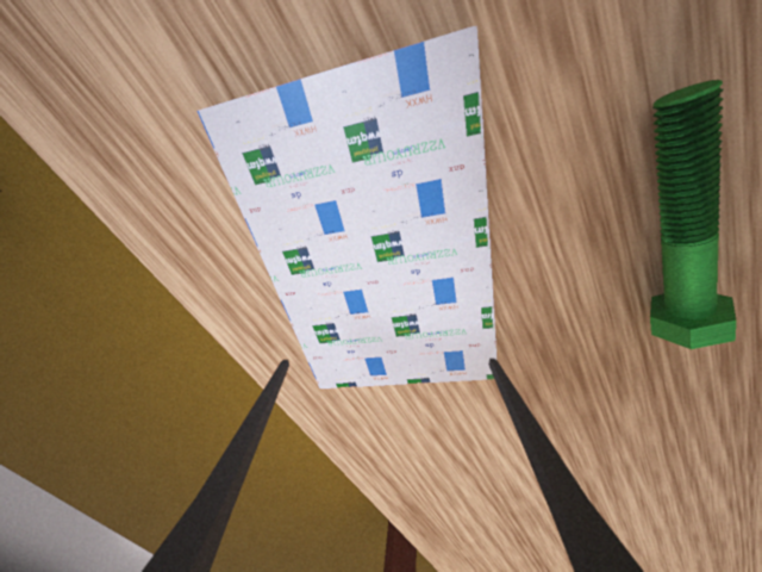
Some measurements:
[INFO] side shift to align with the book: left 0.8 centimeters
[INFO] side shift to align with the bolt: right 13.3 centimeters
[INFO] side shift to align with the spot at column 719, row 495: right 27.9 centimeters
[INFO] side shift to align with the spot at column 98, row 178: left 17.9 centimeters
[INFO] side shift to align with the spot at column 216, row 265: left 11.7 centimeters
[INFO] approach-axis distance from the gripper tips to the bolt: 2.3 centimeters
